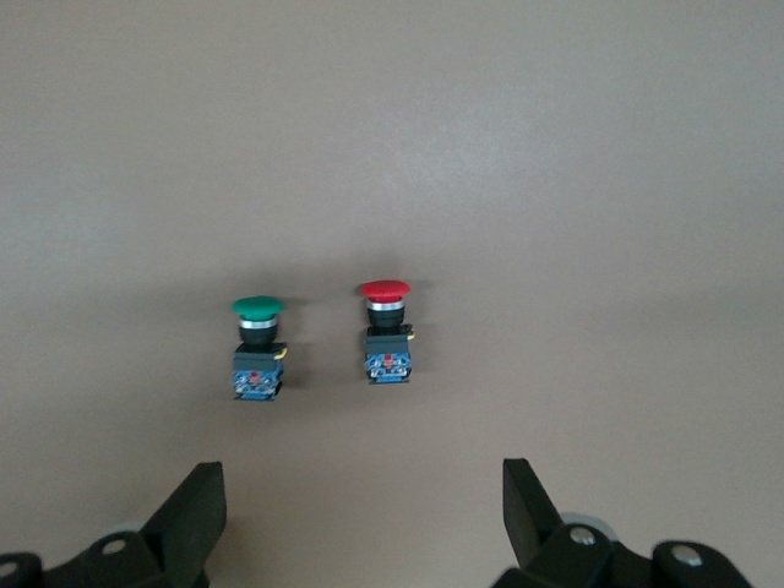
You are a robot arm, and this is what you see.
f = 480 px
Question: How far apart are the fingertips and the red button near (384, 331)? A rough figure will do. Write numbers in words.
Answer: two hundred fourteen millimetres

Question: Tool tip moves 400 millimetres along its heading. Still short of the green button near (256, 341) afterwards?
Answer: no

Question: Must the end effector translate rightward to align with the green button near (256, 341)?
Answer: no

